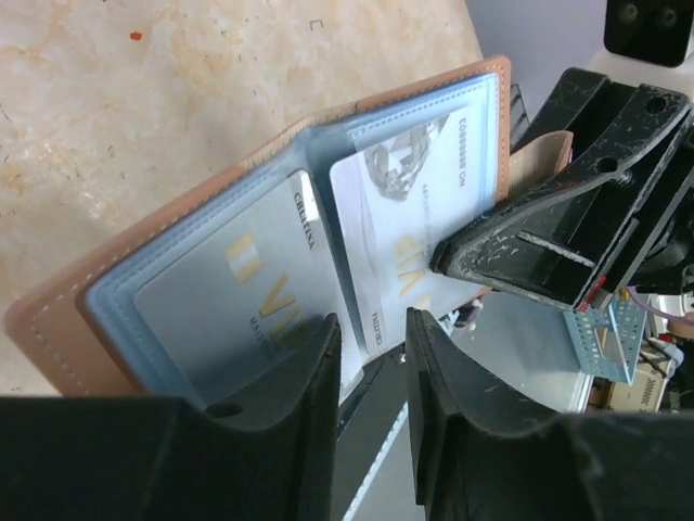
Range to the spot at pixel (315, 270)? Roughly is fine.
Looks like 6 in.
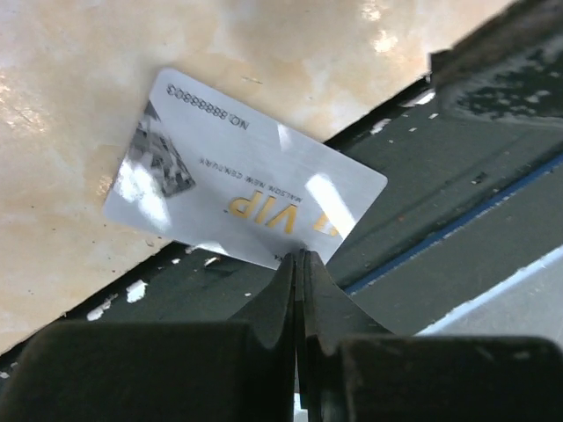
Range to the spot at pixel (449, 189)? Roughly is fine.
Looks like 6 in.
